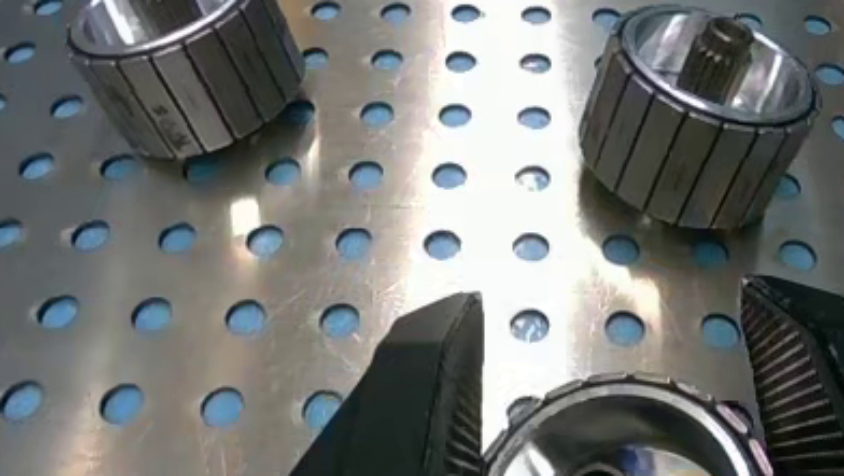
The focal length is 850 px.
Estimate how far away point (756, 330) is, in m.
0.106
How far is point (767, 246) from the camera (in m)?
0.164
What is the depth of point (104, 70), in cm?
15.1
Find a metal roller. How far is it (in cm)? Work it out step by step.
Position in the image: (184, 52)
Endpoints: (99, 98), (275, 2)
Apparent size = sqrt((275 - 99)^2 + (98 - 2)^2) = 200 px
Real size: about 3.7 cm
Depth = focal length * real size / apparent size = 850 * 3.7 / 200 = 15.7 cm
